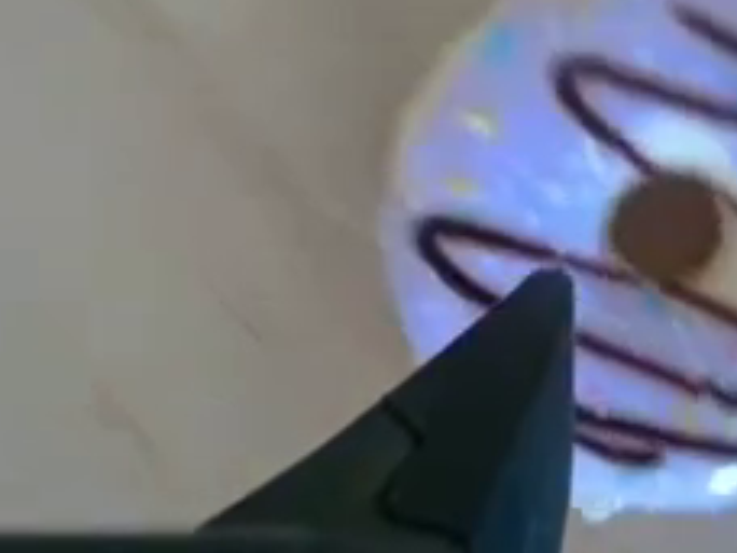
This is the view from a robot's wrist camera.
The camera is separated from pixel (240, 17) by 7 inches.
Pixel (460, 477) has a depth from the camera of 3 inches.
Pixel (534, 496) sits 3 inches from the camera.
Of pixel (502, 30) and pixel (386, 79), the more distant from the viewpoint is pixel (386, 79).
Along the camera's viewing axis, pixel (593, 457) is 6 inches out.
